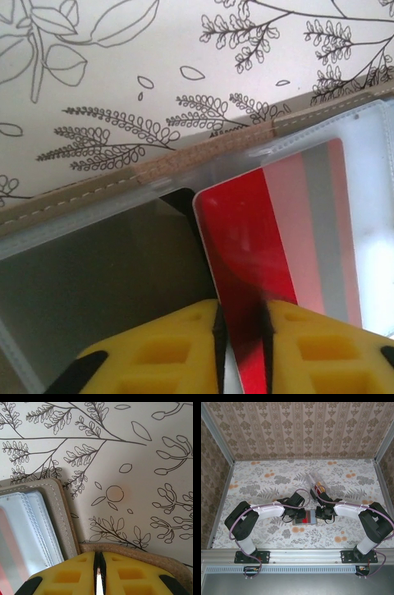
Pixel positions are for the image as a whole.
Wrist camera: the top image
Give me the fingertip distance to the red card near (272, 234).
2.6 cm.
